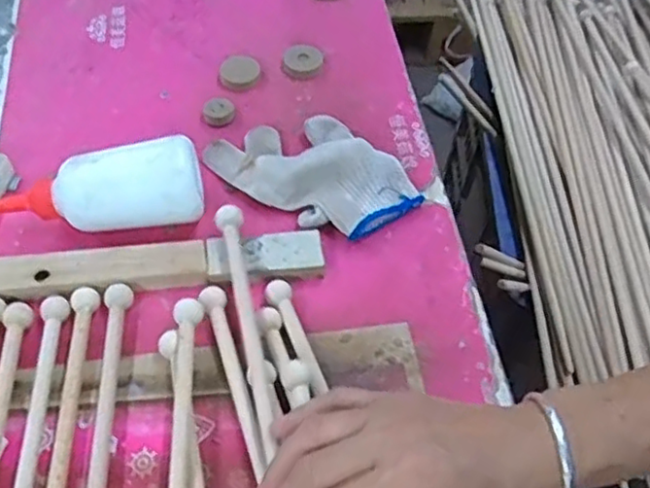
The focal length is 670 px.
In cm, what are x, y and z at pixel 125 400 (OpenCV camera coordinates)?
(-12.6, 9.9, 42.1)

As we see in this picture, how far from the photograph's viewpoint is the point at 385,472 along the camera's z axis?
1.068 ft

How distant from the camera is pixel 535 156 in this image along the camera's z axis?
2.744ft

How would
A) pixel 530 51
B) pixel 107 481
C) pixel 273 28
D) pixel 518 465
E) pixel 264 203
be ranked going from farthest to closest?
pixel 530 51, pixel 273 28, pixel 264 203, pixel 107 481, pixel 518 465

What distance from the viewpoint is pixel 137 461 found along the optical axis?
40.1 centimetres

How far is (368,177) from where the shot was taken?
19.81 inches

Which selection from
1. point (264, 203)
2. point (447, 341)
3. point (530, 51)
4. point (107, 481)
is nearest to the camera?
point (107, 481)

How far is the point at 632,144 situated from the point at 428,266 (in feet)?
1.582

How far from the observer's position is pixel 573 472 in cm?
34.1

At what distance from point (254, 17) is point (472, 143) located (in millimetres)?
503

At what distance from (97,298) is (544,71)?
0.689 m

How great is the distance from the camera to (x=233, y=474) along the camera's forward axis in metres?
0.400

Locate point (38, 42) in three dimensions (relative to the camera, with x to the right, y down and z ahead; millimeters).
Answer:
(-263, -185, 606)

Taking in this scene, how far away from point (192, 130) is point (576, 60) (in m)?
0.598

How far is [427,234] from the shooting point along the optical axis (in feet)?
1.657

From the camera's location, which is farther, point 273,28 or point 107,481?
point 273,28

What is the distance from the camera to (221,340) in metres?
0.442

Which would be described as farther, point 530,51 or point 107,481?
point 530,51

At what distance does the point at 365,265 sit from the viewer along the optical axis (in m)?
0.489

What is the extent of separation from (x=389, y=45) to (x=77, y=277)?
353 millimetres

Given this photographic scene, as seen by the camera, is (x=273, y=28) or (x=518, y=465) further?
(x=273, y=28)

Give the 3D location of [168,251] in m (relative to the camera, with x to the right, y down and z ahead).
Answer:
(-0.109, 0.005, 0.464)

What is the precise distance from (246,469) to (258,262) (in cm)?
13.9
